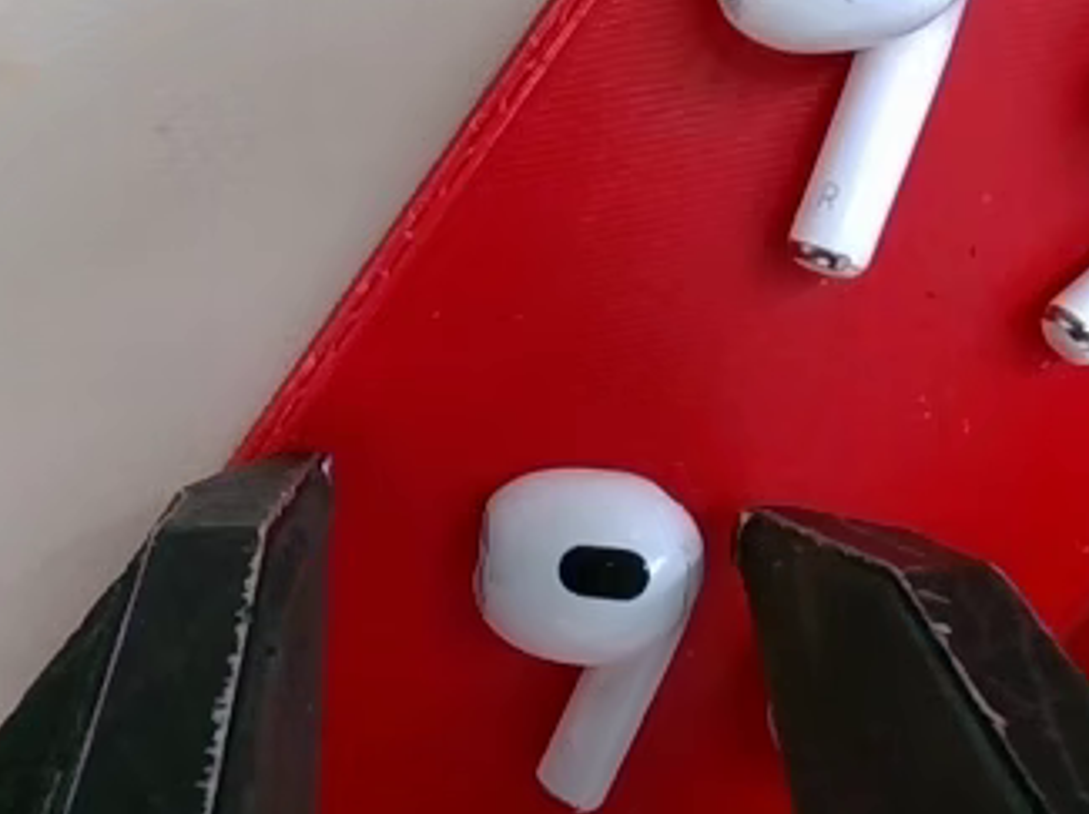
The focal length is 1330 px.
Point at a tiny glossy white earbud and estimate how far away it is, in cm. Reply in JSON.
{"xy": [591, 557], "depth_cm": 9.5}
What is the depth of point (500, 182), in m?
0.096
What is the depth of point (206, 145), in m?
0.095
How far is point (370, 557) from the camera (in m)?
0.104
